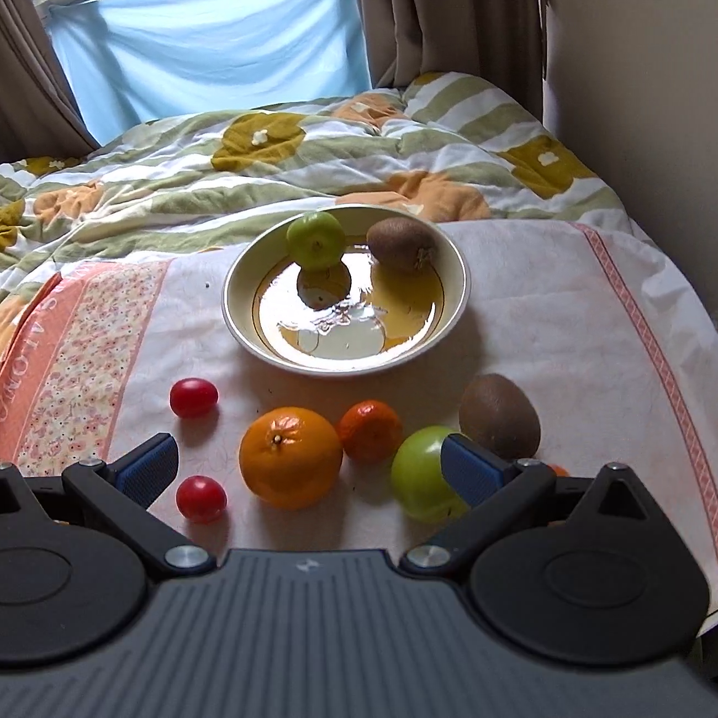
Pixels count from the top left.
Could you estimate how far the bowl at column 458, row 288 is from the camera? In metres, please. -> I'd estimate 0.306 m.
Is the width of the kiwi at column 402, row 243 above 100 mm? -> No
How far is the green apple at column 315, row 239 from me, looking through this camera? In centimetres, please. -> Roughly 34.4 cm from the viewpoint.
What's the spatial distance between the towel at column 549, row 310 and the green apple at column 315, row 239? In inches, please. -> Straight line: 8.3 in.
